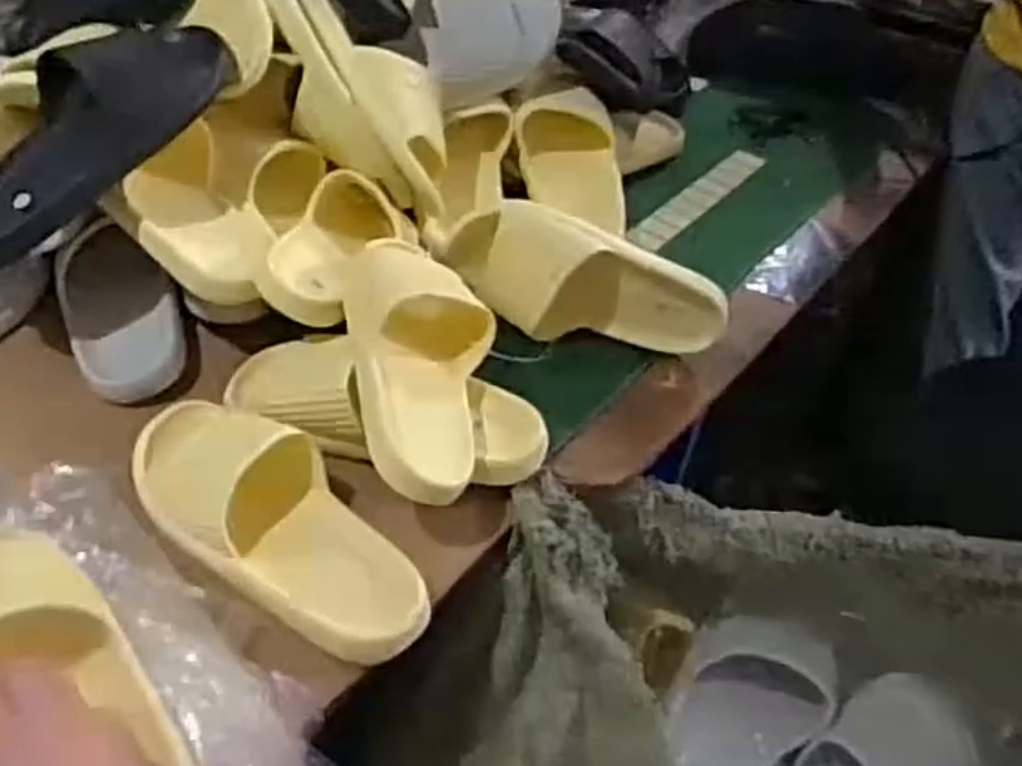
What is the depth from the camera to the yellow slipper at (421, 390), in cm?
73.6
